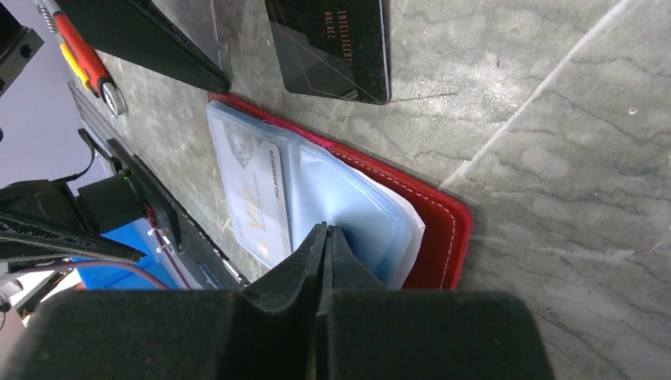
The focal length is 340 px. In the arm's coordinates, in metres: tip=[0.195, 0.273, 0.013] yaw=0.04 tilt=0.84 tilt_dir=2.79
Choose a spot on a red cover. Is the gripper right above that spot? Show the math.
Red cover: at (443, 213)
Where the gripper would land: (340, 224)
Offset right in the picture ≈ 0.047 m
Offset up in the picture ≈ 0.032 m
Picture right, in the arm's axes = (cos(yaw), sin(yaw)) = (cos(0.04), sin(0.04)) = (0.999, 0.040)
Picture up, in the arm's axes = (-sin(yaw), cos(yaw)) = (-0.040, 0.999)
Move = offset right · picture right + offset up · picture up = 0.047 · (0.999, 0.040) + 0.032 · (-0.040, 0.999) = (0.046, 0.034) m
New position = tip + move = (0.195, 0.273) + (0.046, 0.034) = (0.241, 0.307) m
Distance to move = √(0.046² + 0.034²) = 0.057 m
Lined up (within 0.02 m)? 0.057 ≥ 0.02, so no
